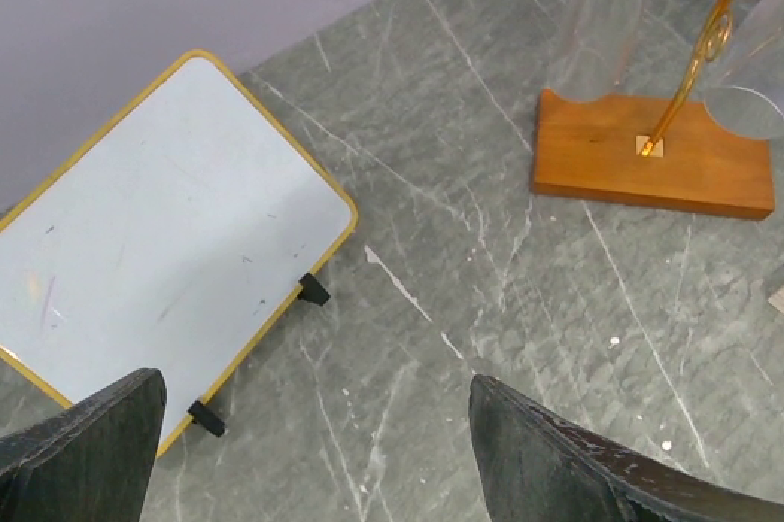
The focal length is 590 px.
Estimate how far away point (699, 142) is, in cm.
55.5
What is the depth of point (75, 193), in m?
0.457
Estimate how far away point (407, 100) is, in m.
0.634
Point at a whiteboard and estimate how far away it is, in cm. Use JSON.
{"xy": [167, 243], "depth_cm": 48.2}
